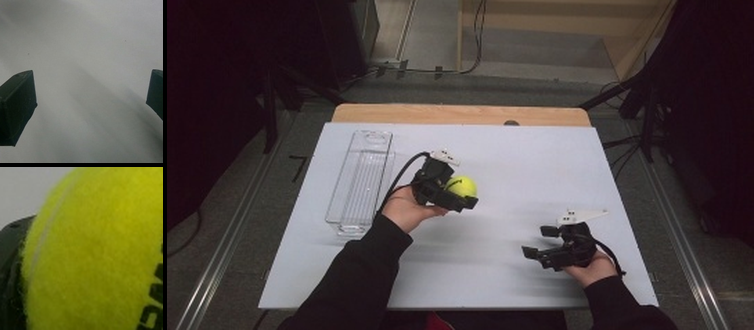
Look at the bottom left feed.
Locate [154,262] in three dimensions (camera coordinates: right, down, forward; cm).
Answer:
(0.9, 0.2, 4.2)

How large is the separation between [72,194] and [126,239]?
0.013 metres

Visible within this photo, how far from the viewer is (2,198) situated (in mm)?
213

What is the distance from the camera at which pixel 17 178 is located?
0.219m

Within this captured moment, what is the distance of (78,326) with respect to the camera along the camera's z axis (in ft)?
0.157

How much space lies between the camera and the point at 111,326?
0.045 meters

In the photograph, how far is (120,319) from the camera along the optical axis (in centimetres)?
4.4

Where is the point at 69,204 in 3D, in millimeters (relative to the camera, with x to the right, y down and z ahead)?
(-2, -7, 51)

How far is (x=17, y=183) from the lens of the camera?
218mm

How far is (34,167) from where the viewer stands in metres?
0.224

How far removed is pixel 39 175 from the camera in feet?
0.728

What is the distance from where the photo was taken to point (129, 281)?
4.3 cm

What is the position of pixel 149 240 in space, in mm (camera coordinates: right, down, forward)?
(9, -1, 43)
